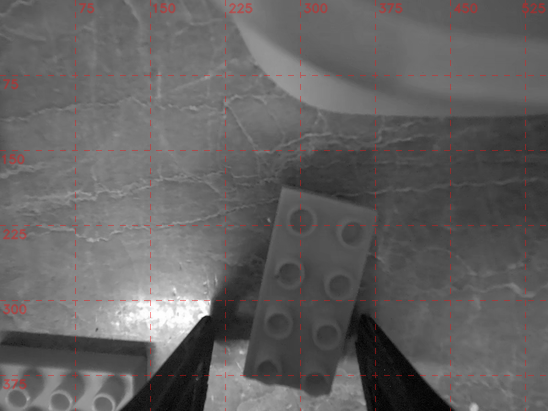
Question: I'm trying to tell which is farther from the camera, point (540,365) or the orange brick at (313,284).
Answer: point (540,365)

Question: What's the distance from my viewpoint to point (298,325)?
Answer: 0.078 m

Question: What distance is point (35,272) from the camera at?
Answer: 0.100 m

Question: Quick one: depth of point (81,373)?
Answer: 0.096 m

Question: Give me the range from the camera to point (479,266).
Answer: 0.093 m

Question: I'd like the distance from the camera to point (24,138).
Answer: 0.092 m

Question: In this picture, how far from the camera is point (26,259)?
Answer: 0.099 m

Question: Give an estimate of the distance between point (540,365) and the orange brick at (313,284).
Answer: 0.113 m

